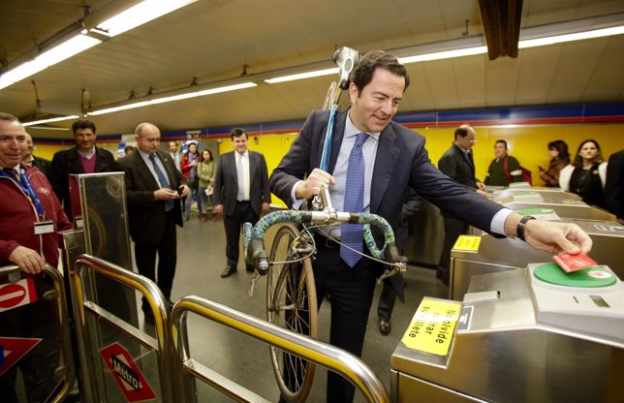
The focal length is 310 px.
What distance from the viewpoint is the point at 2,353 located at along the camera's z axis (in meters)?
1.31

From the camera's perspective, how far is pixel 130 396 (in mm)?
1265

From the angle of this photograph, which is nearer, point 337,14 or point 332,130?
point 332,130

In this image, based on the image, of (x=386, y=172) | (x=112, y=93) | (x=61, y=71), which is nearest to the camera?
(x=386, y=172)

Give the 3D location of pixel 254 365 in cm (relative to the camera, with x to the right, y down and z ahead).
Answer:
(-38, 109, 207)

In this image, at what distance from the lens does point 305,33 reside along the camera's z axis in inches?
188

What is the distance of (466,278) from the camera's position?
1.37m

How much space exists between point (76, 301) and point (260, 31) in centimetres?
462

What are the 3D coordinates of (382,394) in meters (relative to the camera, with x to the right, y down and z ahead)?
(0.14, 0.38, 0.61)

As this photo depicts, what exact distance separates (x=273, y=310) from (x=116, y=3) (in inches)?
144

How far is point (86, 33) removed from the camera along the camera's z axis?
3789 mm

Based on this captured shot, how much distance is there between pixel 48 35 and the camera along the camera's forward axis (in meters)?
4.86

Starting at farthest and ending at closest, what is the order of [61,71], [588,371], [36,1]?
1. [61,71]
2. [36,1]
3. [588,371]

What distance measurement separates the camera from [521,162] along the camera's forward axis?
225 inches

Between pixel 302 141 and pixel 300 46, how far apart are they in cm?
465

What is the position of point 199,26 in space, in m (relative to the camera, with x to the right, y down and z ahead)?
(-1.72, -2.66, 4.73)

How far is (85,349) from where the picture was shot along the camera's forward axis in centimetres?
144

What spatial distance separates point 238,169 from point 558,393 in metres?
3.33

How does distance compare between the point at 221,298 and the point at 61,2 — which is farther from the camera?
the point at 61,2

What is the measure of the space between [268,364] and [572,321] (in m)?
1.92

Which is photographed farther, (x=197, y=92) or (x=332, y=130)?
(x=197, y=92)

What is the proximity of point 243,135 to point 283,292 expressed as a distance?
8.24 ft

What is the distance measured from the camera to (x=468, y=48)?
4020mm
